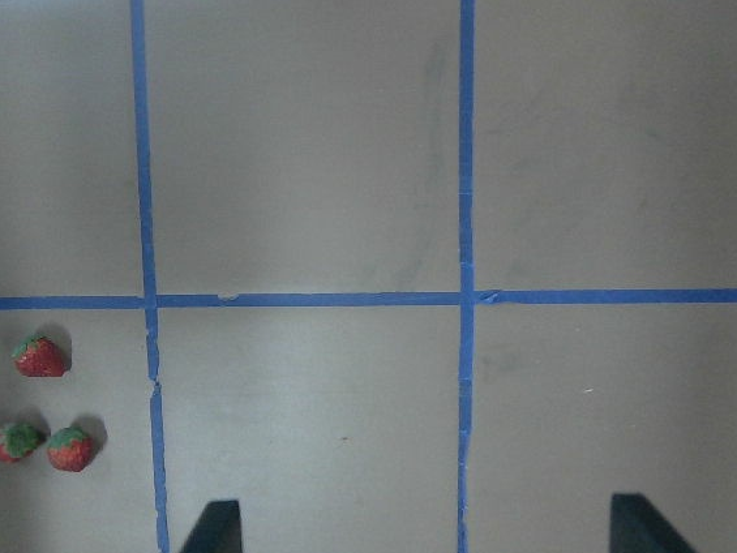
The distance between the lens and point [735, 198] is forty-two centimetres.
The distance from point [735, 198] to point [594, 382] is sixteen centimetres.
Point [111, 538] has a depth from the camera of forty-nine centimetres.
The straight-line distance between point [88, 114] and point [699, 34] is forty-four centimetres.
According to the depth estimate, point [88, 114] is forty-six centimetres from the camera.
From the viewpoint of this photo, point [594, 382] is forty-four centimetres away.
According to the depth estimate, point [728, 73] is forty-one centimetres from the camera.
